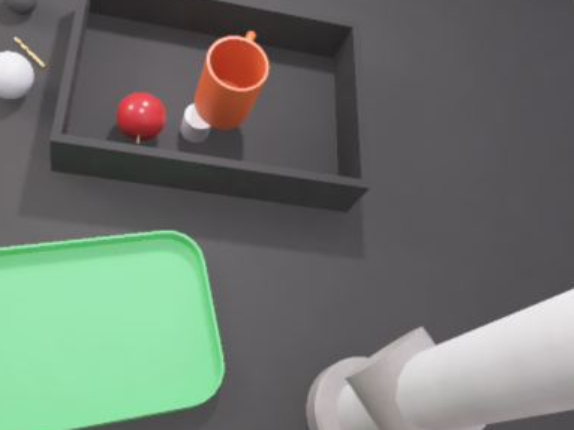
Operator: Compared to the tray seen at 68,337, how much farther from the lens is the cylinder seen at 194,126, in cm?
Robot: 11.1
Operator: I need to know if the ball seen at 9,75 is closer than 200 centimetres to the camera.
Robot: yep
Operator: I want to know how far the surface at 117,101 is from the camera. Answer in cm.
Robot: 81.1
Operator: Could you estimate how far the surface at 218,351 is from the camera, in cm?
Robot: 71.3
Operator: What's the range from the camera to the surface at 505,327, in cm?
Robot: 45.6
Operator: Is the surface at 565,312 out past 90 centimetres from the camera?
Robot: nope
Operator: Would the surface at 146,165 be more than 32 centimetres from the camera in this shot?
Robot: yep
